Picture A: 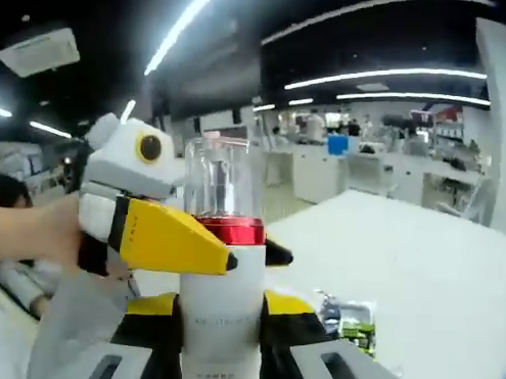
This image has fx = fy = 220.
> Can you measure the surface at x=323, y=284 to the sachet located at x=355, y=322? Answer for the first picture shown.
0.14 m
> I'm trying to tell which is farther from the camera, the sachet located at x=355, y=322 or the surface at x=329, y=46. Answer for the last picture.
The surface at x=329, y=46
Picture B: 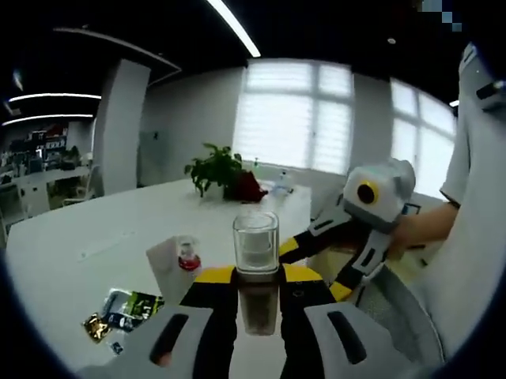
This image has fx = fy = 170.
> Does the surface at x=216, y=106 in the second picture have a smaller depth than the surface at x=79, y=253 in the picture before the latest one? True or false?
False
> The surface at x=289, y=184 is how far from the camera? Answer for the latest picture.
1.56 m
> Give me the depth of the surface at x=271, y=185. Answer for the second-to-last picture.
3.91 m
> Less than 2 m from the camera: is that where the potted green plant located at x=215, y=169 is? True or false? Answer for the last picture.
True
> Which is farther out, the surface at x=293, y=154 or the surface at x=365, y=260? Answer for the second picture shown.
The surface at x=293, y=154
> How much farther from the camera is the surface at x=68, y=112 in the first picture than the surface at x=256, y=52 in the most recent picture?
1.40 m
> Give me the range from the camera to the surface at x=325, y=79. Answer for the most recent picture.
2.03 m
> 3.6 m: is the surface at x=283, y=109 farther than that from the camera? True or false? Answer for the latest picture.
False
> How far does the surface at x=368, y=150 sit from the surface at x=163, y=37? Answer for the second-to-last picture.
2.99 m
